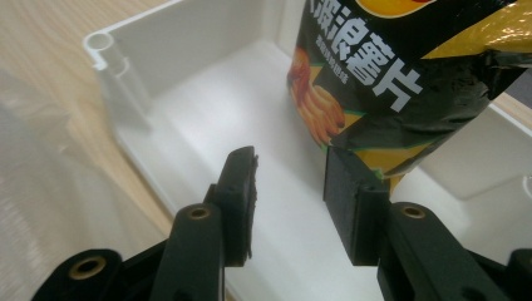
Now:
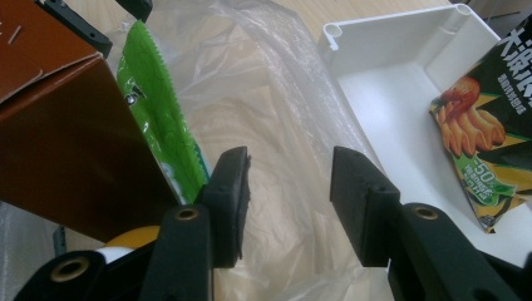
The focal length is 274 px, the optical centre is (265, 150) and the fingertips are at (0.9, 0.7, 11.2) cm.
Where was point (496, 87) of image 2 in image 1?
[318, 53]
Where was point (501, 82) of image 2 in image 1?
[319, 46]
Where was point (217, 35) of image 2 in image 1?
out of view
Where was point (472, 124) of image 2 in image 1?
[315, 105]
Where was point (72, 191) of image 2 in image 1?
out of view
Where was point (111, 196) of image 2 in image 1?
out of view
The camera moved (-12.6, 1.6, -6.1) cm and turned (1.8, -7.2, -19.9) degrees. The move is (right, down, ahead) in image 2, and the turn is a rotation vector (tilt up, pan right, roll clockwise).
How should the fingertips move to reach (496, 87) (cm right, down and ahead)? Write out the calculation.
In image 1: (318, 53)
Lens distortion: small
Corrected for the turn = (318, 53) rotated by (-1.8, 7.2, 19.9) degrees = (383, 89)
Shift in x = 383 − 496 = -113 px
Pixels from centre = 383 − 265 = 118 px
Depth = (focal length × move right − pixels from centre × move ahead) / shift = (274 × (-12.6) − 118 × (-6.1)) / (-113) = (-3452.4 − (-719.8)) / (-113) = -2732.6 / (-113) = 24.2 cm
Right of the camera ≈ 20.6 cm
Down from the camera ≈ -5.7 cm
Offset = (right, down, depth) − fingertips = (20.6, -5.7, 24.2) − (0.9, 0.7, 11.2) = (19.7, -6.4, 13.0) cm
Would the fingertips close on that exact spot? no
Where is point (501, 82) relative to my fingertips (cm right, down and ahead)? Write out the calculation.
In image 1: (319, 46)
Lens distortion: small
Corrected for the turn = (319, 46) rotated by (-1.8, 7.2, 19.9) degrees = (387, 83)
Shift in x = 387 − 501 = -114 px
Pixels from centre = 387 − 265 = 122 px
Depth = (focal length × move right − pixels from centre × move ahead) / shift = (274 × (-12.6) − 122 × (-6.1)) / (-114) = (-3452.4 − (-744.2)) / (-114) = -2708.2 / (-114) = 23.8 cm
Right of the camera ≈ 20.7 cm
Down from the camera ≈ -6.1 cm
Offset = (right, down, depth) − fingertips = (20.7, -6.1, 23.8) − (0.9, 0.7, 11.2) = (19.8, -6.8, 12.6) cm
Would the fingertips close on that exact spot? no
